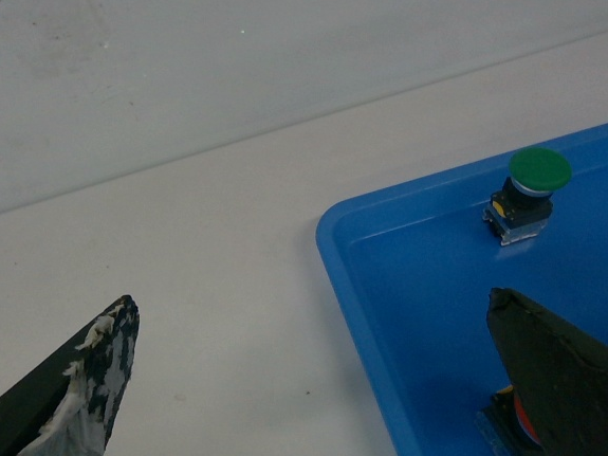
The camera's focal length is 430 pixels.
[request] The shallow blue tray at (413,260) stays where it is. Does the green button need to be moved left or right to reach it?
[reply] left
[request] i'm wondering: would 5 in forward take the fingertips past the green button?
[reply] No
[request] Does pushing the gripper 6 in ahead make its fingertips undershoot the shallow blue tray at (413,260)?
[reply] Yes
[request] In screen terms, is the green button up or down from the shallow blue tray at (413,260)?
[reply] up
